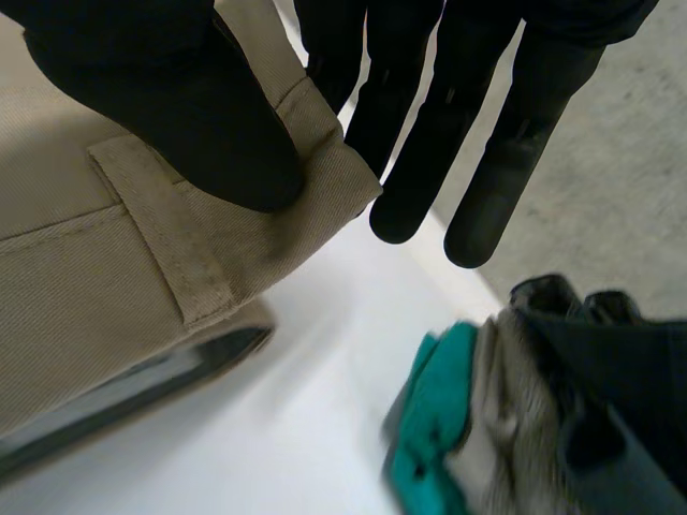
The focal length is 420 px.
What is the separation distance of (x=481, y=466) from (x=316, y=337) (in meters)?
0.111

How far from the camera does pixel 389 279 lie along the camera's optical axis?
37.1 cm

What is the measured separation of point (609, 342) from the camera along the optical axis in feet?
0.634

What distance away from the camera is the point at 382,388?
275mm

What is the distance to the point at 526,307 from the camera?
1.021 ft

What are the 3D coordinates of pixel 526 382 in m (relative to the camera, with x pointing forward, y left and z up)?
(0.238, -0.106, -0.073)

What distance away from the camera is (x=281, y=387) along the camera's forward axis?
8.44 inches

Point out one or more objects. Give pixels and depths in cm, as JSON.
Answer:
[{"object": "teal cloth", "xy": [429, 440], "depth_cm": 22.2}]

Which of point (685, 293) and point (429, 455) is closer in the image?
point (429, 455)

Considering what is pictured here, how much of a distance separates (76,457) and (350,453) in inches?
5.18

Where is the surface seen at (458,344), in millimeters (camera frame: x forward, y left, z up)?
(319, -90, -69)

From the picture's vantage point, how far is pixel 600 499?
0.520ft

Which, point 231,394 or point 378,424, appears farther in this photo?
point 378,424

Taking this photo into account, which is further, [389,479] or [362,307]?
[362,307]

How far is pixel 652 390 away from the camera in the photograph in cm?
17.2

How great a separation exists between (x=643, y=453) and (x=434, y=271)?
31.8 cm

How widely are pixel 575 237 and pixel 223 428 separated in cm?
51.1

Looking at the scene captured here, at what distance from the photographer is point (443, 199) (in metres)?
0.592
